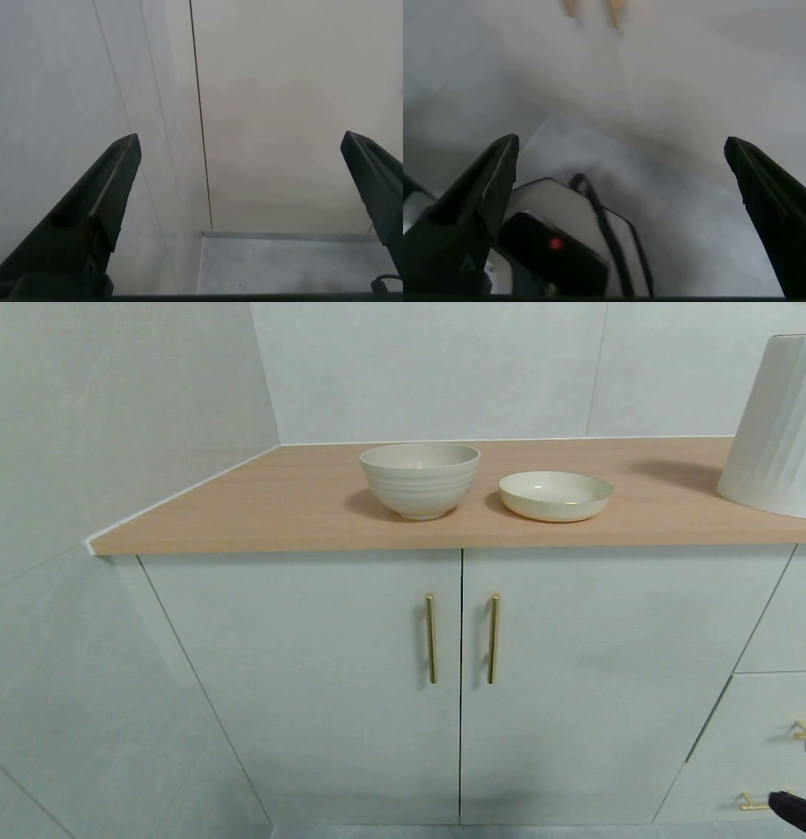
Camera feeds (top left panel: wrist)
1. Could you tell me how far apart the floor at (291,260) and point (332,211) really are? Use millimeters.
201 millimeters.
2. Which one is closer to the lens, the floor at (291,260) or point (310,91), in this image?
Point (310,91).
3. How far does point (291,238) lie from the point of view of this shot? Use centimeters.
79.0 centimeters.
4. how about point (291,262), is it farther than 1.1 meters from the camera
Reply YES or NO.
NO.
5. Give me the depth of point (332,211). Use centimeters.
64.9 centimeters.
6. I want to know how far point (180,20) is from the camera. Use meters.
0.412 meters.
